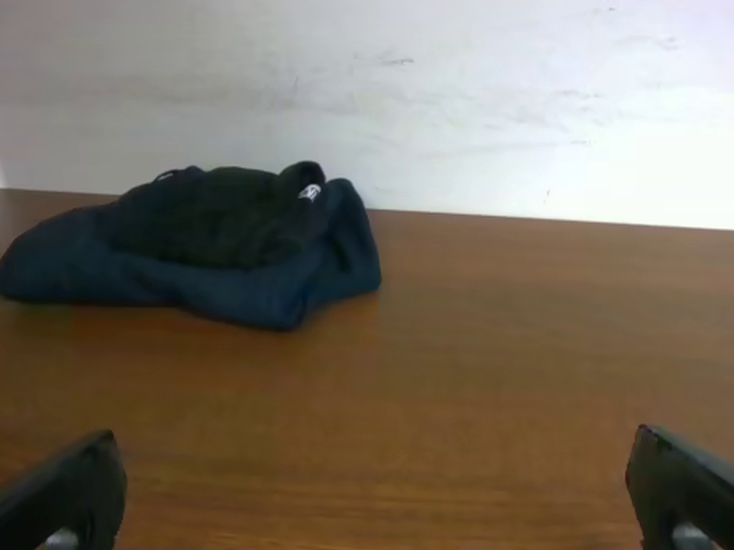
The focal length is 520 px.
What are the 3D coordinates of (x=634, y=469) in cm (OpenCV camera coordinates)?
(4.9, 3.5, 9.3)

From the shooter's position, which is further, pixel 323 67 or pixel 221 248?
pixel 323 67

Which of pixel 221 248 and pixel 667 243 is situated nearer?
pixel 221 248

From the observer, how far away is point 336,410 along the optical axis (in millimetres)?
338

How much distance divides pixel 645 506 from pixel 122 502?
0.310ft

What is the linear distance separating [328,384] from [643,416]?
209 mm

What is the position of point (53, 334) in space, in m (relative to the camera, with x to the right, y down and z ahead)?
(-0.241, 0.046, 0.404)

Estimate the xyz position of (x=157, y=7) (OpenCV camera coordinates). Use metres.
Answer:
(-0.221, -0.283, 0.547)

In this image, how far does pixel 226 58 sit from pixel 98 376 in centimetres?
36.8

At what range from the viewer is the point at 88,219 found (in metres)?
0.453

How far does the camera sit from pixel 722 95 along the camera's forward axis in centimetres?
52.2

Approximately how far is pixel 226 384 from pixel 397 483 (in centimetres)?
13.8

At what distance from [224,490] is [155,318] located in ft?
0.612

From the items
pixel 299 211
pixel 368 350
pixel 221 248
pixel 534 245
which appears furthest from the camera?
pixel 534 245

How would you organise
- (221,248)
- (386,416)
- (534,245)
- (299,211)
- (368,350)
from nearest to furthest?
(386,416)
(368,350)
(221,248)
(299,211)
(534,245)

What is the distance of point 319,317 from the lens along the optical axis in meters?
0.428

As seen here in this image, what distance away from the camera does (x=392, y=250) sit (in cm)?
53.5

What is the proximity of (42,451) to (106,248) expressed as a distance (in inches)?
6.68

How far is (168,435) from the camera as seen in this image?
0.317 m

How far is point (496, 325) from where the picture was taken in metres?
0.420

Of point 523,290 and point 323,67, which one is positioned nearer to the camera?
point 523,290

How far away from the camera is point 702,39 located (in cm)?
50.0

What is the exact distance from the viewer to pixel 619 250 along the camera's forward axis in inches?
21.29
